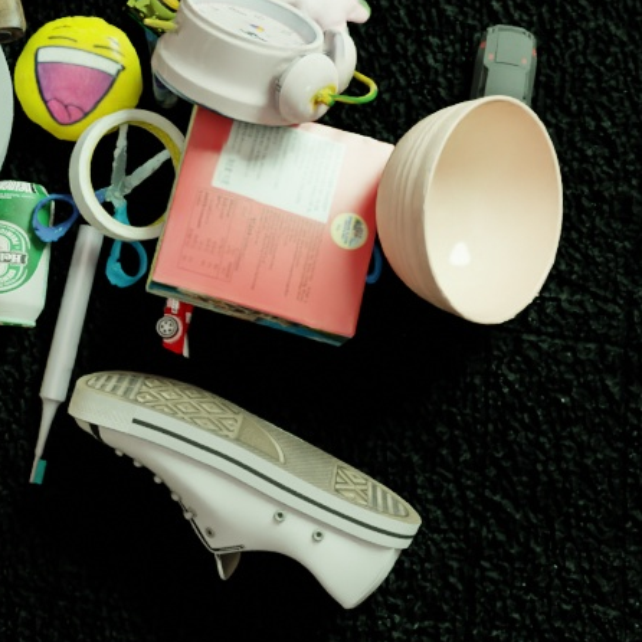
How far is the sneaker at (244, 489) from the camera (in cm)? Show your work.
Opposite edges: (67, 403), (386, 576)
Real span across the line of sight ~ 24.7 cm
Span in the image = sqrt((386 - 67)**2 + (576 - 403)**2) = 363 px
Focal length ~ 1320 px
Distance from the camera = focal length * real span / span in the image = 1320 * 24.7 / 363 = 89.8 cm
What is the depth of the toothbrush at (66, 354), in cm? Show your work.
Opposite edges: (92, 227), (32, 483)
Real span across the line of sight ~ 19.0 cm
Span in the image = sqrt((92 - 32)**2 + (483 - 227)**2) = 263 px
Distance from the camera = focal length * real span / span in the image = 1320 * 19.0 / 263 = 95.4 cm
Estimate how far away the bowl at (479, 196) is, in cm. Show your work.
Opposite edges: (479, 97), (481, 325)
Real span across the line of sight ~ 15.4 cm
Span in the image = sqrt((481 - 479)**2 + (325 - 97)**2) = 228 px
Distance from the camera = focal length * real span / span in the image = 1320 * 15.4 / 228 = 89.2 cm
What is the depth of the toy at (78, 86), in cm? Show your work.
Opposite edges: (12, 78), (142, 78)
Real span across the line of sight ~ 9.6 cm
Span in the image = 142 - 12 = 130 px
Distance from the camera = focal length * real span / span in the image = 1320 * 9.6 / 130 = 97.5 cm
